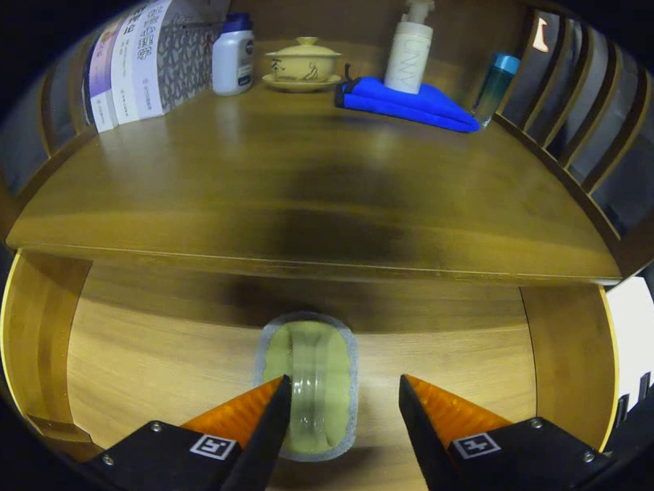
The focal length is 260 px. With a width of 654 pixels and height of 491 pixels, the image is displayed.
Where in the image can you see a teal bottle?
(494, 87)

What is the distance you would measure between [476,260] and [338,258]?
0.219 feet

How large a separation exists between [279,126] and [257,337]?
188mm

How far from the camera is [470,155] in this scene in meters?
0.185

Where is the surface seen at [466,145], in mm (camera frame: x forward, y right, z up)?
(200, 123, 108)

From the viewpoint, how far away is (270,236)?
10.9 cm

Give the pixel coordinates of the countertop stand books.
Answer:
(144, 51)

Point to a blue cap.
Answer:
[237, 22]

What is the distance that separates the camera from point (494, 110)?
25.0 centimetres

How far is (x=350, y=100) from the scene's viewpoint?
8.15 inches

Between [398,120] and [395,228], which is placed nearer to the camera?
[395,228]

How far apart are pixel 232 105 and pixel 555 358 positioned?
1.382 feet

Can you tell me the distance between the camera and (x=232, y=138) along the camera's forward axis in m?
0.165

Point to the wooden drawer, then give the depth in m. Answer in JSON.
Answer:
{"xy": [144, 356], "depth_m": 0.167}

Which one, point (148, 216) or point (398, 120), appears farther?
point (398, 120)

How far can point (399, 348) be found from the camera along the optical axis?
0.196 metres

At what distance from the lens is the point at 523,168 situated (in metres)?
0.196

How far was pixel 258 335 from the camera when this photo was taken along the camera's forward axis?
0.640 feet

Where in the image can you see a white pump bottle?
[410, 47]

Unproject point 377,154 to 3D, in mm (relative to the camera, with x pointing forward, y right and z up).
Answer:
(162, 32, 69)

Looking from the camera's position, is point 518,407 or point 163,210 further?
point 518,407

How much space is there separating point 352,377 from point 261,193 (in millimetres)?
145

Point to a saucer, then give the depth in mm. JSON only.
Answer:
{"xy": [302, 84], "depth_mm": 227}
